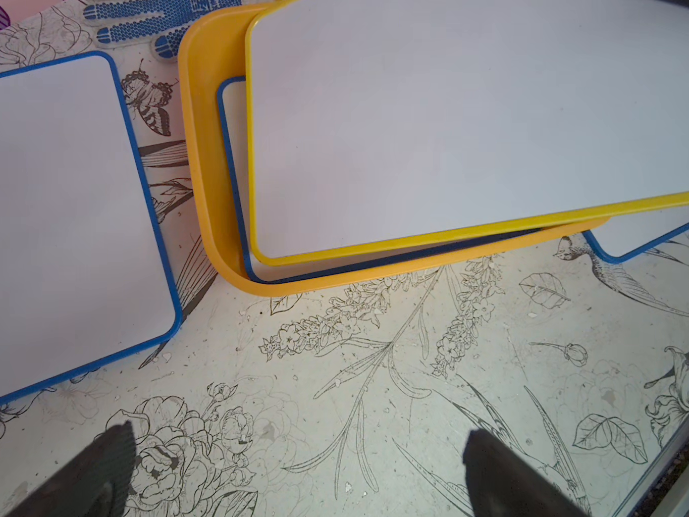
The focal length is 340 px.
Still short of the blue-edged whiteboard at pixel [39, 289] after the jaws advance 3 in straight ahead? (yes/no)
Yes
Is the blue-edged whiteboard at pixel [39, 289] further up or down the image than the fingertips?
Up
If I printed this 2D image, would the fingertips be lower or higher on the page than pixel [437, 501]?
Higher
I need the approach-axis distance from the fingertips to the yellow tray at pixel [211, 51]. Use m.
About 0.301 m
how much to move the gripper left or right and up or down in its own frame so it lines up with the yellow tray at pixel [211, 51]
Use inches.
3.3 in to the left, 4.1 in up
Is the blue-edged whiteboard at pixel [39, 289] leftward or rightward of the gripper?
Left
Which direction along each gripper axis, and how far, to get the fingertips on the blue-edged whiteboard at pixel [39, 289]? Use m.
0.227 m to the left, 0.071 m down, 0.189 m forward
